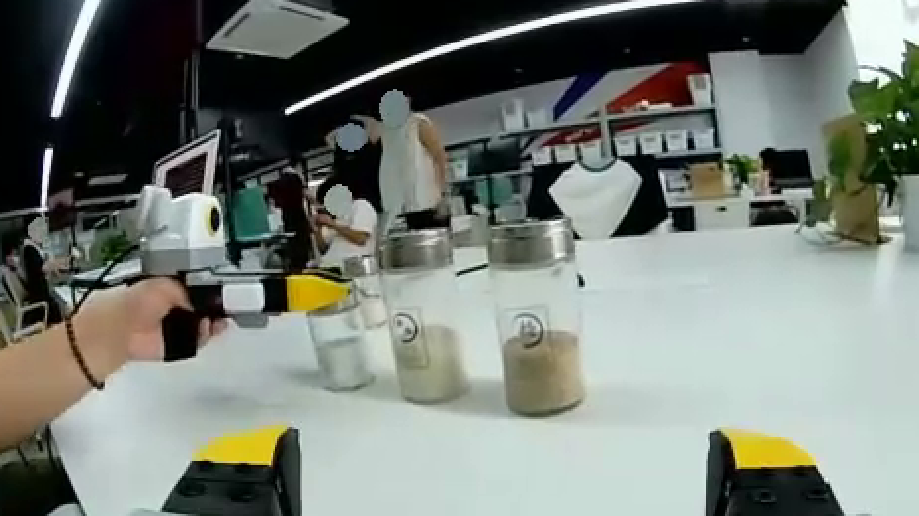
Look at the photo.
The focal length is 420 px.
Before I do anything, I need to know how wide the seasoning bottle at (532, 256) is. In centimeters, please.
5.0 centimeters

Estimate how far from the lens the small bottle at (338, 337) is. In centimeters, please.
31.6 centimeters

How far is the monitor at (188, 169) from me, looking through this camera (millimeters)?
724 millimeters

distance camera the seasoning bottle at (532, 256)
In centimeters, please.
23.9 centimeters

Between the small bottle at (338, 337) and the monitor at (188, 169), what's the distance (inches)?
28.8 inches

